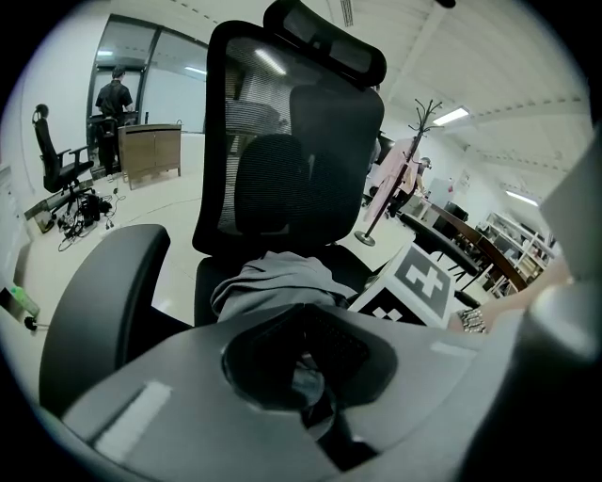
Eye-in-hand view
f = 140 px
point x=269, y=331 camera distance = 6.9 cm
estimated depth of point x=210, y=327 = 6.2 cm
farthest of point x=243, y=168 and point x=376, y=328 = point x=243, y=168
larger camera distance point x=247, y=181 or point x=333, y=312 = point x=247, y=181
point x=286, y=317 distance from lens = 8.4 cm
true distance point x=376, y=328 to point x=333, y=312 = 3.1 cm
